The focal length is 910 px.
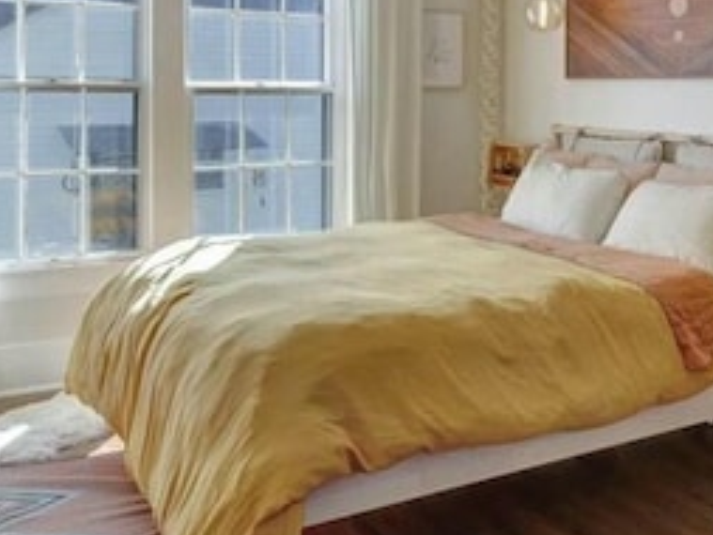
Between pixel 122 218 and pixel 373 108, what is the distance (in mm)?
1287

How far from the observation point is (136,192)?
4367 millimetres

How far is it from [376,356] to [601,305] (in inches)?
29.8

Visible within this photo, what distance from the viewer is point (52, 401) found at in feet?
13.2

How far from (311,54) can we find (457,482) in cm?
277

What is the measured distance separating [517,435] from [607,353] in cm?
39

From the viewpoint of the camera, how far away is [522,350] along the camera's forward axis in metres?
2.49

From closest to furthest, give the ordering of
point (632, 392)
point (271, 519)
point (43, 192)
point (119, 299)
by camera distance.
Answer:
point (271, 519) < point (632, 392) < point (119, 299) < point (43, 192)

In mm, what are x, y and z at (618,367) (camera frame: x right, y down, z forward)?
(756, 284, 2587)

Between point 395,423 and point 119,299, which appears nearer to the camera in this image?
point 395,423

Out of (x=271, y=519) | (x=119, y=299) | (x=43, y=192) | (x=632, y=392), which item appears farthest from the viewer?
(x=43, y=192)

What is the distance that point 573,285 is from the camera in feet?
8.74

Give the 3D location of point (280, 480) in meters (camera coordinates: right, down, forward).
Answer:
(-0.15, 0.45, 2.08)

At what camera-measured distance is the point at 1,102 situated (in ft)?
13.4

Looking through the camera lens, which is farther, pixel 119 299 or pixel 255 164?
pixel 255 164

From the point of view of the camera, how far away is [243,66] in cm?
448

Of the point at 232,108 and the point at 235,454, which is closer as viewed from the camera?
the point at 235,454

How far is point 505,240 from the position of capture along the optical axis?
139 inches

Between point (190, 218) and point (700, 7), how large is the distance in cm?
250

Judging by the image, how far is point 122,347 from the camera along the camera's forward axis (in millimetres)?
2910

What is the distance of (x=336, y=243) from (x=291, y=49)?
1.50m

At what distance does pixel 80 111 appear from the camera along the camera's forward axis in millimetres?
4219

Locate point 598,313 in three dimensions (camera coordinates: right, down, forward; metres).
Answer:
(0.71, 0.13, 2.62)
